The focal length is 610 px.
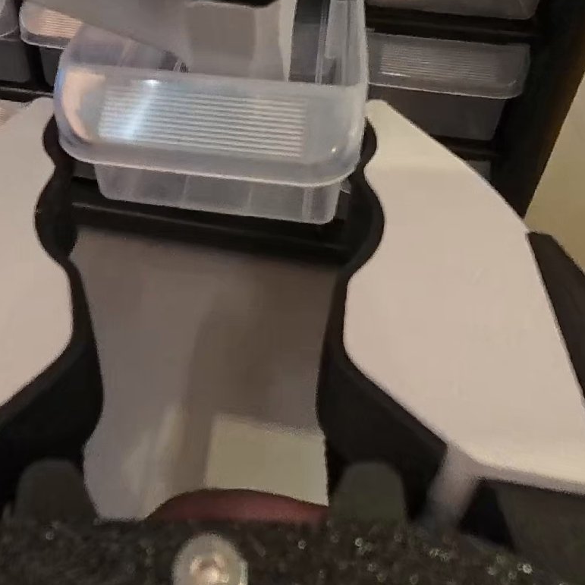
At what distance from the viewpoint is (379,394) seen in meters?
0.074

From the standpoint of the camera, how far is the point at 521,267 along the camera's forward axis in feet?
0.296

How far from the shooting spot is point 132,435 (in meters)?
0.212

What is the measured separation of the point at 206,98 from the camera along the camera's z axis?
0.330ft

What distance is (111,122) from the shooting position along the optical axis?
100mm

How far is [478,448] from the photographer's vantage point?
2.77 inches

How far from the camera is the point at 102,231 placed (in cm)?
26.8

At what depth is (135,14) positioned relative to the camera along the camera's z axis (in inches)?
3.91
